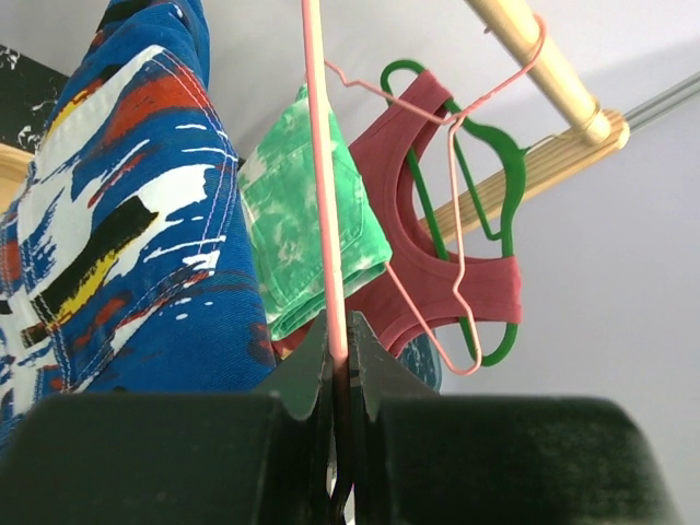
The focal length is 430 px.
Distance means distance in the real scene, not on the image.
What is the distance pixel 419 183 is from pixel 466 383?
24.46 inches

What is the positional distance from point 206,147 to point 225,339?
0.310 feet

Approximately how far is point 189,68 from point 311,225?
0.255 m

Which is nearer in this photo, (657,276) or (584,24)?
(584,24)

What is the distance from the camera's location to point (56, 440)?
0.032 m

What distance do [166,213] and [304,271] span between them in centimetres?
29.2

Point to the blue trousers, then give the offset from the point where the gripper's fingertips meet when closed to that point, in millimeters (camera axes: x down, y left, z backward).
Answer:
[120,219], offset (-39, 97, -32)

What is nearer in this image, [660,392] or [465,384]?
[660,392]

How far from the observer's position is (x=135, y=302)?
0.170 m

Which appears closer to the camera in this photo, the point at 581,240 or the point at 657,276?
the point at 657,276

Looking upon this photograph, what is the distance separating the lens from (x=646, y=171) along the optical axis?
84.5 centimetres

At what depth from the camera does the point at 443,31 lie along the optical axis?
2.228 ft

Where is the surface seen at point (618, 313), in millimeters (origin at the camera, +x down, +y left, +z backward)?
(91, -515, -816)

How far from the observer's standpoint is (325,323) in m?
0.124

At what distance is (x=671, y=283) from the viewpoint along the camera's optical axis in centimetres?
76.9

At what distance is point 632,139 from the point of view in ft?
2.885

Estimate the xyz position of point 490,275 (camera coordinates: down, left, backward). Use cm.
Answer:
(1.0, -15.5, -47.6)

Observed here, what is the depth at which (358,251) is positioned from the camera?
0.436 meters
